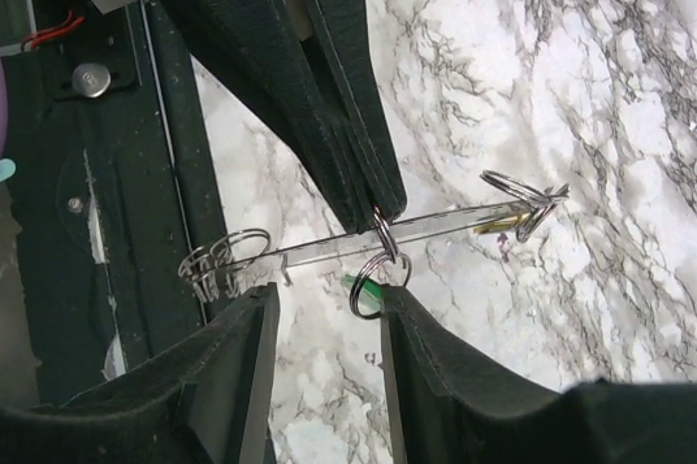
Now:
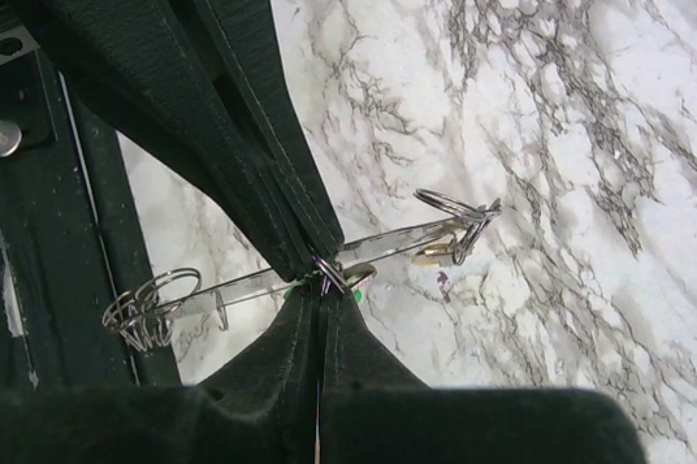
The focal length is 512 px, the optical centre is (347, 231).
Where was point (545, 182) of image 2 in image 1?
[614, 150]
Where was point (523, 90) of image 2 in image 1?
[597, 56]
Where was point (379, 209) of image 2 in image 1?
[443, 167]
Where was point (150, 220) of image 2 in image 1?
[223, 164]
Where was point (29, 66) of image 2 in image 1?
[120, 15]
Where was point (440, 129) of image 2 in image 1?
[509, 91]
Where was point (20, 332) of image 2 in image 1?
[102, 259]
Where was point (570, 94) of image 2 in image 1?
[646, 61]
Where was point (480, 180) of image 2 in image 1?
[546, 143]
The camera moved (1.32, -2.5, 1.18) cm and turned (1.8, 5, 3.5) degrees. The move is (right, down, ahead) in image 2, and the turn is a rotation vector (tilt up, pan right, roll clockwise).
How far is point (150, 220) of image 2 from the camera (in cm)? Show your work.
In image 1: (223, 164)
Lens distortion: small
Without the rotation = (223, 164) rotated by (-1.8, -5, -3.5) degrees = (172, 188)
Disparity in y = 188 - 220 = -32 px
Pixels from centre = 188 - 231 = -43 px
Depth = (focal length * move down - pixels from centre * move ahead) / disparity = (512 * (-2.5) - (-43) * 1.18) / (-32) = (-1280 - (-50.74)) / (-32) = -1229.26 / (-32) = 38.4 cm
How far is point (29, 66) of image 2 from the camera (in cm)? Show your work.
In image 1: (120, 15)
Lens distortion: small
Without the rotation = (120, 15) rotated by (-1.8, -5, -3.5) degrees = (55, 41)
Disparity in x = 55 - 29 = 26 px
Pixels from centre = 55 - 347 = -292 px
Depth = (focal length * move right - pixels from centre * move ahead) / disparity = (512 * 1.32 - (-292) * 1.18) / 26 = (675.84 - (-344.56)) / 26 = 1020.4 / 26 = 39.2 cm
